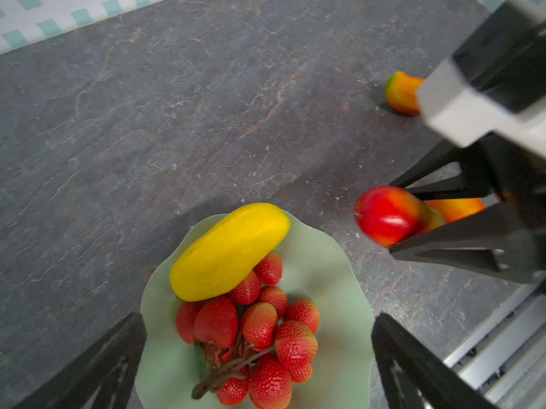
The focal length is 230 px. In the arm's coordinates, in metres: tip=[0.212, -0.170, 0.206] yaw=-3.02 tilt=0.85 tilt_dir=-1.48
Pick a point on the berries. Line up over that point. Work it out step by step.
Berries: pixel (258, 329)
Where the gripper would land: (249, 310)
Offset right in the picture: about 0.009 m
Offset up in the picture: about -0.014 m
Picture right, in the arm's axes = (cos(yaw), sin(yaw)) = (cos(-3.02), sin(-3.02)) = (-0.993, -0.121)
Picture up, in the arm's axes = (-sin(yaw), cos(yaw)) = (0.121, -0.993)
Move = offset right * picture right + offset up * picture up = 0.009 * (-0.993, -0.121) + (-0.014) * (0.121, -0.993) = (-0.011, 0.013) m
New position = tip + move = (0.212, -0.170) + (-0.011, 0.013) = (0.201, -0.157) m
Length of the move = sqrt((-0.011)^2 + 0.013^2) = 0.017 m
Lined up before the move (within 0.02 m)? 0.017 < 0.02, so yes
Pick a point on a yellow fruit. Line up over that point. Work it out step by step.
Yellow fruit: pixel (230, 251)
Where the gripper would land: (249, 310)
Offset right in the picture: about -0.017 m
Offset up in the picture: about 0.046 m
Picture right, in the arm's axes = (cos(yaw), sin(yaw)) = (cos(-3.02), sin(-3.02)) = (-0.993, -0.121)
Picture up, in the arm's axes = (-sin(yaw), cos(yaw)) = (0.121, -0.993)
Move = offset right * picture right + offset up * picture up = -0.017 * (-0.993, -0.121) + 0.046 * (0.121, -0.993) = (0.022, -0.044) m
New position = tip + move = (0.212, -0.170) + (0.022, -0.044) = (0.234, -0.214) m
Length of the move = sqrt(0.022^2 + (-0.044)^2) = 0.049 m
Lined up before the move (within 0.02 m)? 0.049 >= 0.02, so no
